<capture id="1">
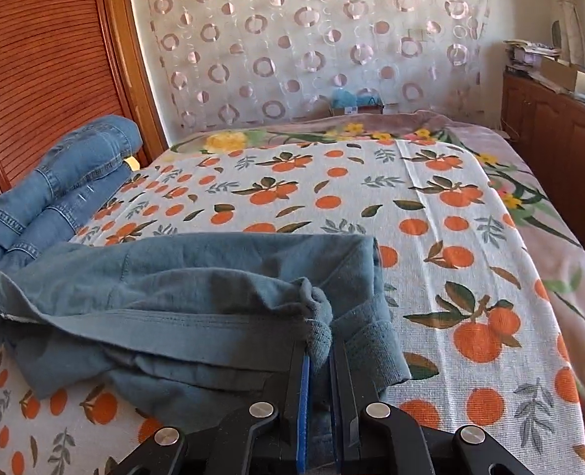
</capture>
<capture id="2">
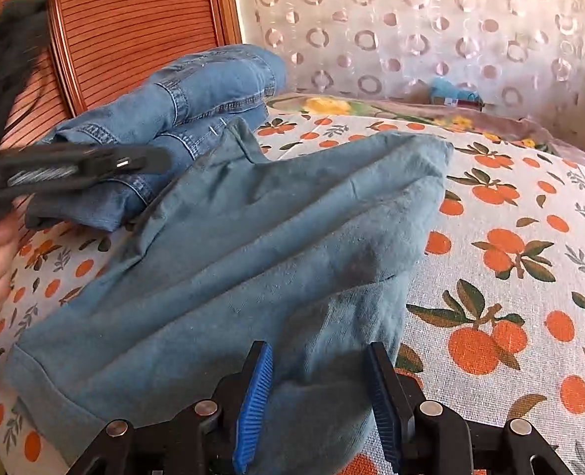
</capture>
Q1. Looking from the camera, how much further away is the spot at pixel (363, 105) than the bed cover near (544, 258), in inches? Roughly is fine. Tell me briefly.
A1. 40 in, approximately.

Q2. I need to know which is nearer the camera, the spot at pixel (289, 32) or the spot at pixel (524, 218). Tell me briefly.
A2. The spot at pixel (524, 218) sits closer.

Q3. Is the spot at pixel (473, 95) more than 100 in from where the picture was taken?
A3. no

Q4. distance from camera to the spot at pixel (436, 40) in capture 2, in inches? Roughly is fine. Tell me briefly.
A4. Depth: 56 in.

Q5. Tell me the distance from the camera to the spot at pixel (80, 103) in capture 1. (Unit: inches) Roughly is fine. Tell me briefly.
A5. 35 in.

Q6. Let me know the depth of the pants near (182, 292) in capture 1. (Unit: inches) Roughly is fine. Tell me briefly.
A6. Roughly 6 in.

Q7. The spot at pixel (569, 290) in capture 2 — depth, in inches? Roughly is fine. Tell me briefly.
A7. 5 in, roughly.

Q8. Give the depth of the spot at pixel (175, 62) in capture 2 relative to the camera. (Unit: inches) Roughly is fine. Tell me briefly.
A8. Its depth is about 14 in.

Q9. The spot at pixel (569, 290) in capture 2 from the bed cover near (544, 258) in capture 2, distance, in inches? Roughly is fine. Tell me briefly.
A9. Around 1 in.

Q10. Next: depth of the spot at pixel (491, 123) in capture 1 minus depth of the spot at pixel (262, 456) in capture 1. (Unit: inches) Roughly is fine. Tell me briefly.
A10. My estimate is 63 in.

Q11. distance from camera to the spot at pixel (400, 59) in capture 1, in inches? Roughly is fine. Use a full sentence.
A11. The camera is 63 in from the spot at pixel (400, 59) in capture 1.

